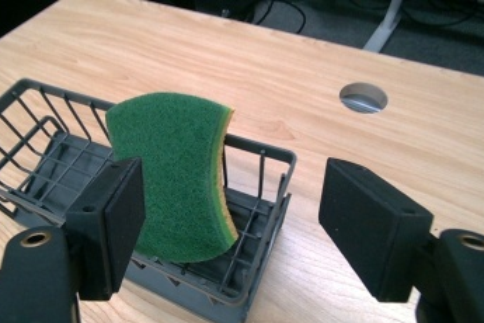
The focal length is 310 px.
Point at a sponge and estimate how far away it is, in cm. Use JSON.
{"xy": [174, 184], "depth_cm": 17.5}
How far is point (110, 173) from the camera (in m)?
0.09
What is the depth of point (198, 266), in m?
0.23
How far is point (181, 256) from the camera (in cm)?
18.0
